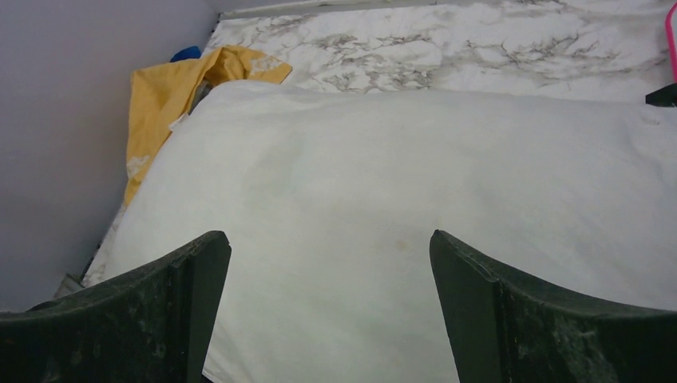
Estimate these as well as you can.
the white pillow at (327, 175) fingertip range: 13 cm
